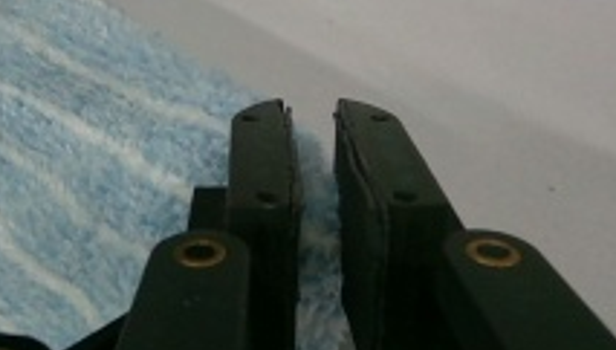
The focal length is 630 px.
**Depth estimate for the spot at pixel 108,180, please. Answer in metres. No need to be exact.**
0.13

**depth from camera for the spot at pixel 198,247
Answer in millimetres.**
71

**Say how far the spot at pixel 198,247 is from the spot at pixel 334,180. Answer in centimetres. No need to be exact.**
4

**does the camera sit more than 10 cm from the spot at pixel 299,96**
Yes

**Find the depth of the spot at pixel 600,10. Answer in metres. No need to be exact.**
0.14

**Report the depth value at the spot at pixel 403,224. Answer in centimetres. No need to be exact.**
8

